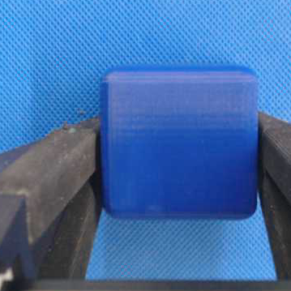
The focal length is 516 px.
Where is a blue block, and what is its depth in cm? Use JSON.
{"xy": [180, 143], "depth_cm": 13.7}
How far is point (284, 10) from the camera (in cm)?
17.1
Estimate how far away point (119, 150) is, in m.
0.14
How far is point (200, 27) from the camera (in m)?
0.17
